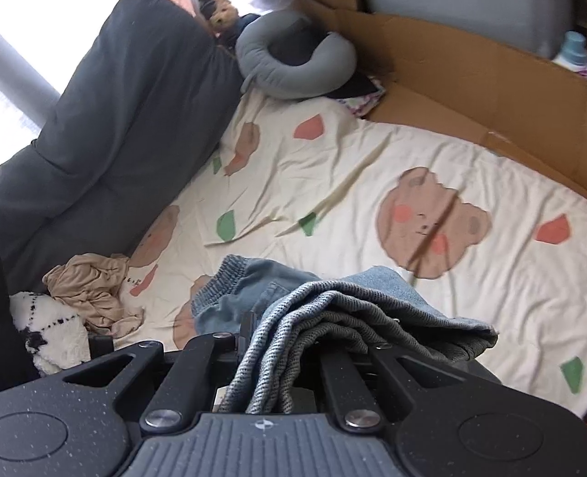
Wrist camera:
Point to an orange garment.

No orange garment in this image

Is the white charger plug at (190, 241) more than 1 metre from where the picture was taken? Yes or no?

Not in frame

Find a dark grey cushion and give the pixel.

(110, 131)

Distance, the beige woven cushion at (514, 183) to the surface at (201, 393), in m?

Can't see any beige woven cushion

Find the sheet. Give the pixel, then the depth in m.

(361, 168), 0.674 metres

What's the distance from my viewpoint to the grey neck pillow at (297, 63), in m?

0.750

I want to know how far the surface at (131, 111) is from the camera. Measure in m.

0.690

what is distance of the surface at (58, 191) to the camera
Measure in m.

0.681

